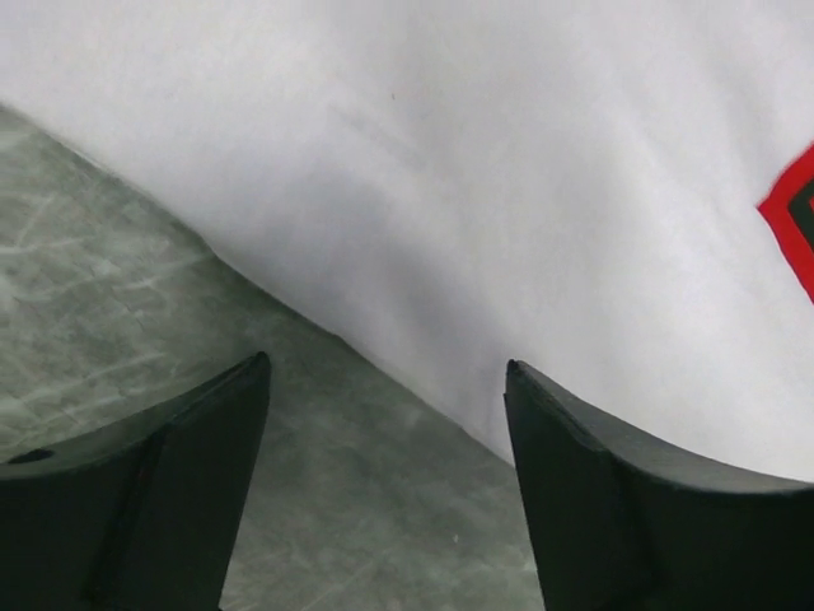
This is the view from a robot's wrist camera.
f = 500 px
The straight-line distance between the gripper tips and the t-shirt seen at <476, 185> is 0.060 meters.
